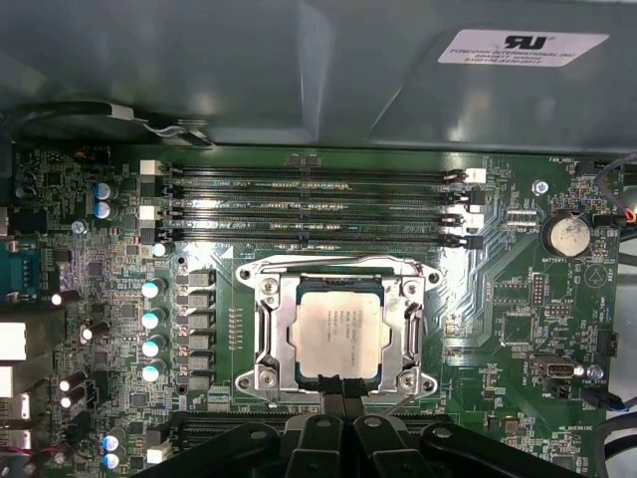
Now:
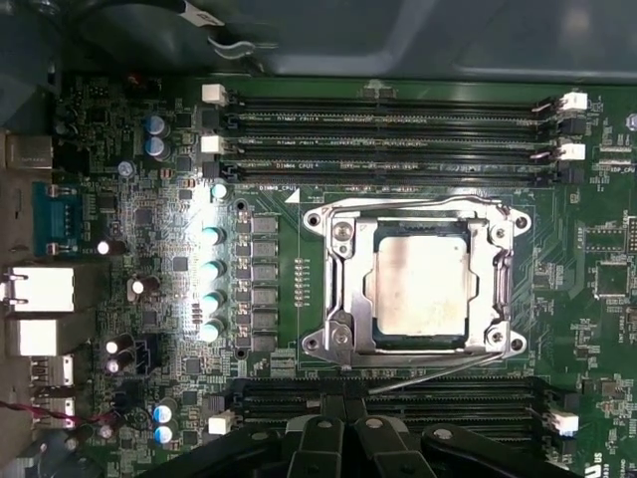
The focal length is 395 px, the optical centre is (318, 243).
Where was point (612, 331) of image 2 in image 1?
[517, 374]
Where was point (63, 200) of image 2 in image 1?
[22, 256]
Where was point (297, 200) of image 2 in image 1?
[230, 256]
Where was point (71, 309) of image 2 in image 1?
[23, 358]
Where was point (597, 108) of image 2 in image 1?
[506, 174]
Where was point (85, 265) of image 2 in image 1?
[39, 316]
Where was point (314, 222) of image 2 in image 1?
[245, 276]
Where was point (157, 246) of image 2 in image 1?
[107, 295]
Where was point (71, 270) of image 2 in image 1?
[23, 325]
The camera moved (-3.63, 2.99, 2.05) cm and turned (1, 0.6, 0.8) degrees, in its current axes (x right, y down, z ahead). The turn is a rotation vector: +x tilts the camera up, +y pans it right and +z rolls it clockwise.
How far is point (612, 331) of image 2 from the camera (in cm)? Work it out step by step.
In image 1: (517, 374)
Lens distortion: small
Corrected for the turn = (517, 374) rotated by (-1, -0.6, -0.8) degrees = (515, 378)
Disparity in x = 515 - 612 = -97 px
Pixels from centre = 515 - 318 = 197 px
Depth = (focal length * move right - pixels from centre * move ahead) / disparity = (395 * (-3.63) - 197 * 2.05) / (-97) = (-1433.85 - 403.85) / (-97) = -1837.7 / (-97) = 18.9 cm
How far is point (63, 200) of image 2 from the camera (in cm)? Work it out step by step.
In image 1: (22, 256)
Lens distortion: small
Corrected for the turn = (22, 256) rotated by (-1, -0.6, -0.8) degrees = (16, 267)
Disparity in y = 267 - 200 = 67 px
Pixels from centre = 267 - 243 = 24 px
Depth = (focal length * move down - pixels from centre * move ahead) / disparity = (395 * 2.99 - 24 * 2.05) / 67 = (1181.05 - 49.2) / 67 = 1131.85 / 67 = 16.9 cm
